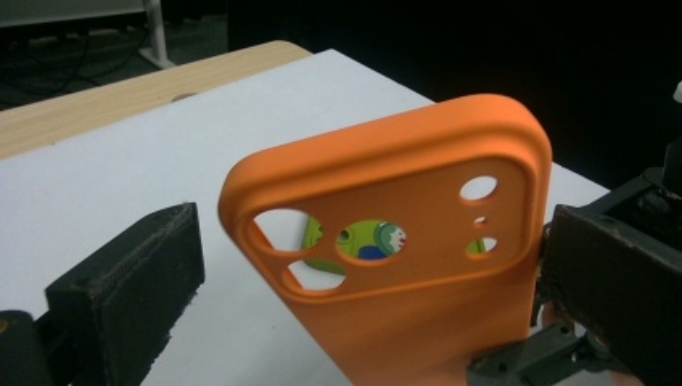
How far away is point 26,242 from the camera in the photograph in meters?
0.223

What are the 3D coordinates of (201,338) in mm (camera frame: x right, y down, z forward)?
(-82, 86, 206)

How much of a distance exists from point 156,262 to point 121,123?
1.030 ft

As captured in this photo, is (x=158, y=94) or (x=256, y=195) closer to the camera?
(x=256, y=195)

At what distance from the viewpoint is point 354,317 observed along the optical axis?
109 mm

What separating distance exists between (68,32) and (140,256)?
7.004 feet

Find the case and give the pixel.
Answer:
[419, 266]

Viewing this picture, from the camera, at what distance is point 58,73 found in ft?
4.718

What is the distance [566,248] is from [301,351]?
0.577ft

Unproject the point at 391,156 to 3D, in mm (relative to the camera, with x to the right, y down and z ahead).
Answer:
(10, -7, 72)

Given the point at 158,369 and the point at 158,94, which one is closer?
the point at 158,369

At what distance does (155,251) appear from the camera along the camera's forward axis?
69 millimetres

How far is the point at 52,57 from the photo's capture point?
1507 mm

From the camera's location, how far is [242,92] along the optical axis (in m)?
0.402

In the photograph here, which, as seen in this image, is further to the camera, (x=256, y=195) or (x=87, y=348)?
(x=256, y=195)

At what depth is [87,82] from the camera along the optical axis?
1444 mm

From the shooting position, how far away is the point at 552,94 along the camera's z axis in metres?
0.780

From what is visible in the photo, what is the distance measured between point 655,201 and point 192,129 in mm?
343
